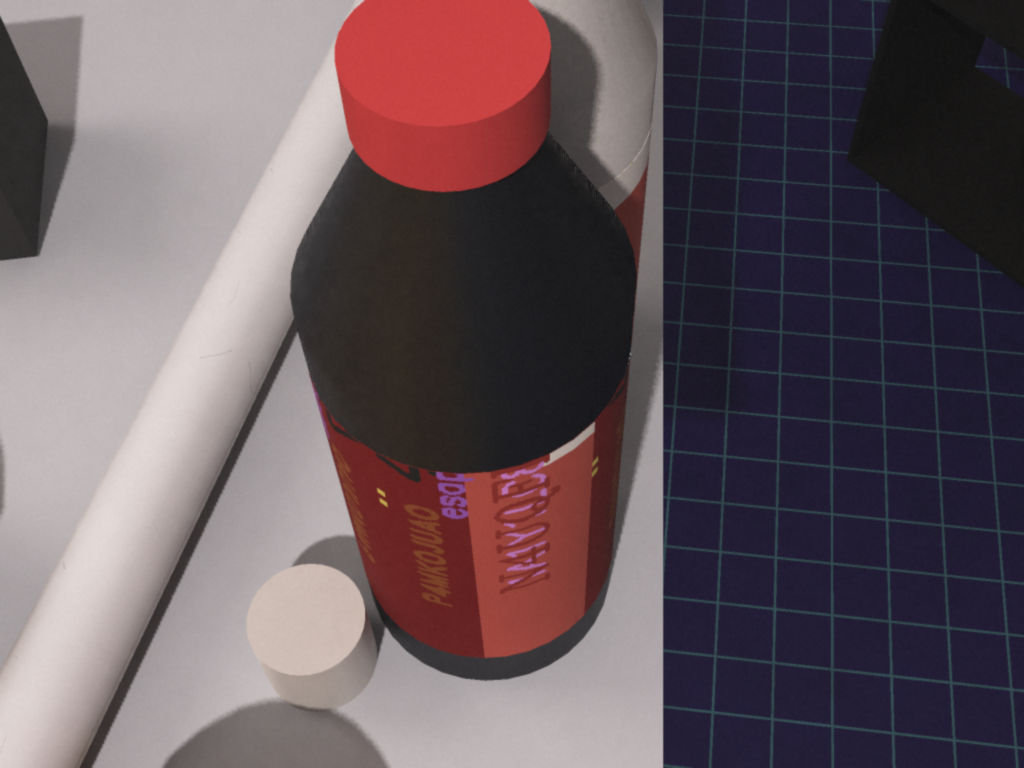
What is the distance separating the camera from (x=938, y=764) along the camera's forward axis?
122.3 cm

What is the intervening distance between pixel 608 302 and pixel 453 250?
3.2 cm

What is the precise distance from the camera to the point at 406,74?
0.585ft

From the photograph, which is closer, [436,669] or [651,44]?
[651,44]

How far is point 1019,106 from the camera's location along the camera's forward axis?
5.446ft

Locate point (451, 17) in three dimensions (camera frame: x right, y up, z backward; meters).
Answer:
(-0.009, 0.052, -0.184)

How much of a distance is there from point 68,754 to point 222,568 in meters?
0.059

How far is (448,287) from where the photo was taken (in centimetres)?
19.6

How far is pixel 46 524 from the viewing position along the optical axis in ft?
1.091

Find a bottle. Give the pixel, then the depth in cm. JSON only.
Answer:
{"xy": [468, 338], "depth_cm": 20.0}

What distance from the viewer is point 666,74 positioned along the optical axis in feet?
5.633

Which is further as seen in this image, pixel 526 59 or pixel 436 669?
pixel 436 669

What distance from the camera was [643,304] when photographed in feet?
1.198

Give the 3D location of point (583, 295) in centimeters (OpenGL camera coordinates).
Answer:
(1.1, 1.4, -20.7)

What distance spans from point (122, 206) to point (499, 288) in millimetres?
226

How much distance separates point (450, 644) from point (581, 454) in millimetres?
78

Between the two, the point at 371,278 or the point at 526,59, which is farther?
the point at 371,278

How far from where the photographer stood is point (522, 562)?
255mm
